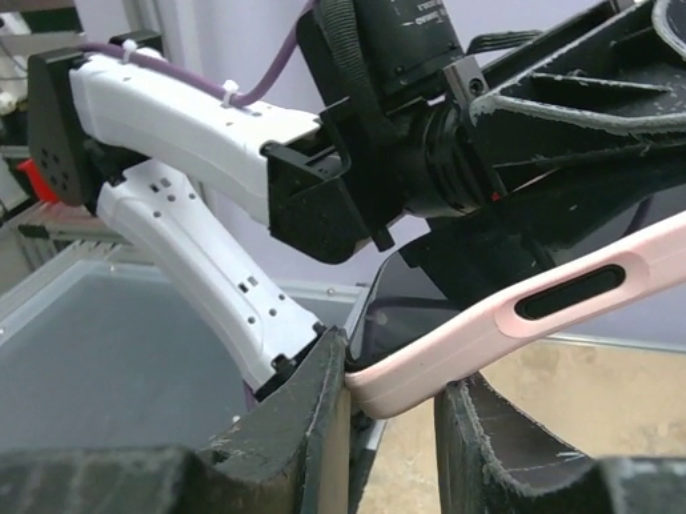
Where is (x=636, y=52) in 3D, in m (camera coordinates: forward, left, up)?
(0.179, -0.094, 0.066)

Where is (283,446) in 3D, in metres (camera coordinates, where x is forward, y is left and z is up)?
(0.079, 0.008, -0.026)

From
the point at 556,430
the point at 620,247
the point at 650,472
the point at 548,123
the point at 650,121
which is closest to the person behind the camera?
the point at 650,472

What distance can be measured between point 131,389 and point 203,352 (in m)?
0.09

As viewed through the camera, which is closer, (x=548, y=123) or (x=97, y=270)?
(x=548, y=123)

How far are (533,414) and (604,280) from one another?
0.51 metres

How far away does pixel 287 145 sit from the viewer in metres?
0.33

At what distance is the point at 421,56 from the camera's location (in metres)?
0.25

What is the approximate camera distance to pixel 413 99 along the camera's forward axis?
26.3 centimetres

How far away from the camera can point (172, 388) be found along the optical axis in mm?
655

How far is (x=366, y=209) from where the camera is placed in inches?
11.58

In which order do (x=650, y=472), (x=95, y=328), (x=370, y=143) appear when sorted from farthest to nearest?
(x=95, y=328) > (x=370, y=143) > (x=650, y=472)

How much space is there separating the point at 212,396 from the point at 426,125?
0.47 meters

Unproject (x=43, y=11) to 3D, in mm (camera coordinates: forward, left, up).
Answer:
(1067, 515, 424)

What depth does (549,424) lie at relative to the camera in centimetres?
55.1

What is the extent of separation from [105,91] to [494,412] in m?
0.38

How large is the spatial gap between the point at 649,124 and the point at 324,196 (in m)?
0.19

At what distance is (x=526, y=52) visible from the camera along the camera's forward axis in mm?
196

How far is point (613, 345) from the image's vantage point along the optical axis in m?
0.65

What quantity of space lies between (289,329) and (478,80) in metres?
0.31

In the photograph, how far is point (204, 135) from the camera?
1.169 ft

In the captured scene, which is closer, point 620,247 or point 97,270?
point 620,247

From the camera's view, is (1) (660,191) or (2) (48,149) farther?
(2) (48,149)
